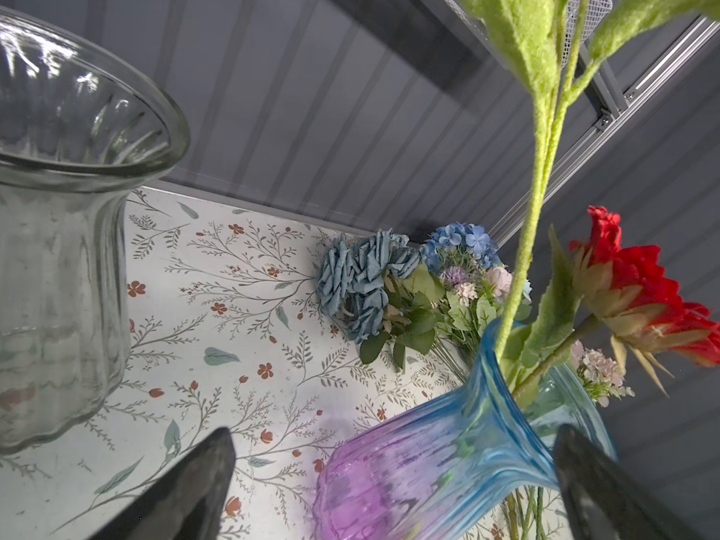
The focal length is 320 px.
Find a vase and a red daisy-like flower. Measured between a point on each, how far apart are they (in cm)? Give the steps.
Vase: pixel (54, 128), depth ~ 15.3 cm
Red daisy-like flower: pixel (623, 287), depth ~ 15.0 cm
Difference in the image plane ~ 27.8 cm
Depth difference = 15.3 - 15.0 = 0.3 cm
Distance = sqrt(difference in the image plane**2 + depth difference**2) = sqrt(27.8**2 + 0.3**2) = 27.8 cm
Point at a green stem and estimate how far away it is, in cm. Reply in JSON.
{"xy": [591, 323], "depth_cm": 17.1}
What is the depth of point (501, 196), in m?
0.784
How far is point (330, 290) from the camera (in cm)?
39.1
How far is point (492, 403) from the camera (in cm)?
16.6
